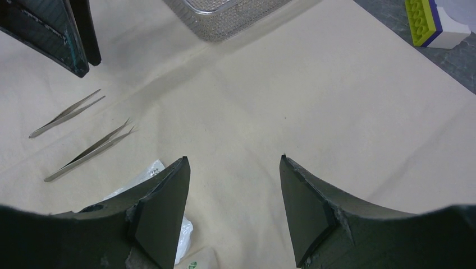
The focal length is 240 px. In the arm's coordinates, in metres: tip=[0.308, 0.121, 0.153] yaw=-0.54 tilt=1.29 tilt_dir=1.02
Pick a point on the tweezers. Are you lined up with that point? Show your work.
Tweezers: pixel (67, 115)
Spot straight below the gripper: (231, 197)
Offset right in the image ≈ -0.216 m
Offset up in the image ≈ 0.104 m
Image right, in the arm's axes = (cos(yaw), sin(yaw)) = (cos(-0.54), sin(-0.54)) = (0.858, -0.514)
Image up, in the arm's axes = (-sin(yaw), cos(yaw)) = (0.514, 0.858)
Move = offset right * image right + offset up * image up = -0.216 * (0.858, -0.514) + 0.104 * (0.514, 0.858) = (-0.132, 0.200) m
Target = tip + move = (0.308, 0.121) + (-0.132, 0.200) = (0.176, 0.321) m
Length of the move = sqrt((-0.132)^2 + 0.200^2) = 0.240 m
Lined up (within 0.02 m)? 0.240 >= 0.02, so no
